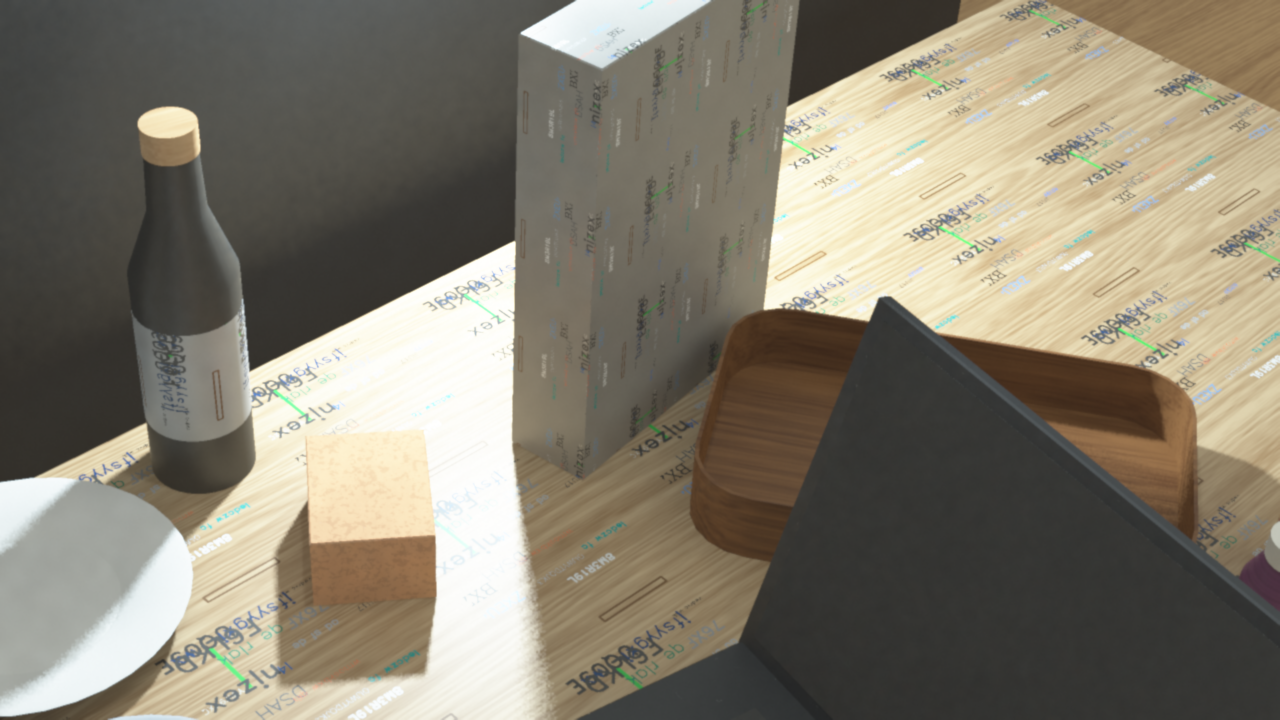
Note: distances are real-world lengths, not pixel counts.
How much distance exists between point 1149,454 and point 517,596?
40.1 cm

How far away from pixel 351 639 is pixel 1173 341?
0.58m

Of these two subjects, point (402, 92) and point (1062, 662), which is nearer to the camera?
point (1062, 662)

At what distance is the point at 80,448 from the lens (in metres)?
1.27

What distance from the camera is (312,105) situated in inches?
50.12

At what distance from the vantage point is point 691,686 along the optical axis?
1.05 meters

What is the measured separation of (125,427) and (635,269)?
37.7cm

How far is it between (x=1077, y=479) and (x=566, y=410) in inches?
14.14

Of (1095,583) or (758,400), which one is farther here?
(758,400)

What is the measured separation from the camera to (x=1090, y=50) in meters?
1.62

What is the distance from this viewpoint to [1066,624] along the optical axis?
90.4 cm

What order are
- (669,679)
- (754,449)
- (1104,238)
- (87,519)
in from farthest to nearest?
(1104,238) > (754,449) > (87,519) > (669,679)

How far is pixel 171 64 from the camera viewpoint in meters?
1.18

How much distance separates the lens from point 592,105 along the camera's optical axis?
1030 mm

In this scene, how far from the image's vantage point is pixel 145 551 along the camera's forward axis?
1.11 m

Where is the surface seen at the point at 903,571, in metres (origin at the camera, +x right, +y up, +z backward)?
(0.128, -0.102, -0.979)

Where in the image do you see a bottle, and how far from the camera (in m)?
(188, 319), 1.083 m

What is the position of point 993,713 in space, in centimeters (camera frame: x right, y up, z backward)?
(16.4, -16.4, -94.1)
